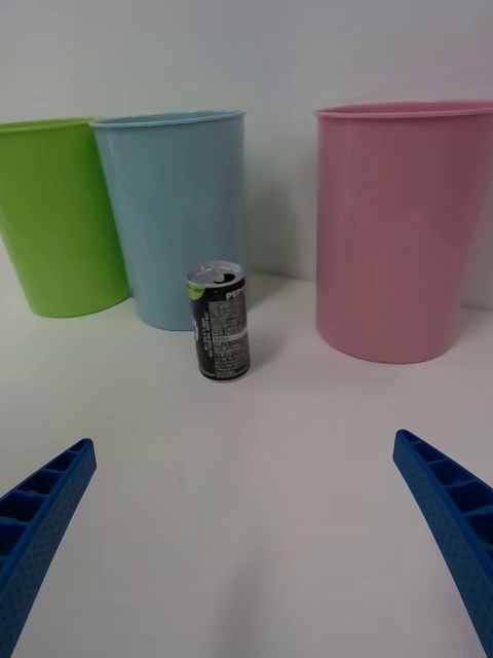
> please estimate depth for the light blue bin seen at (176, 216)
Roughly 40.8 cm.
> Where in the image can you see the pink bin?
(406, 226)
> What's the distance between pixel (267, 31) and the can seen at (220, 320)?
It's about 34.9 cm.
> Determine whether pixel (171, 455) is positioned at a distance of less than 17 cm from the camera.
nope
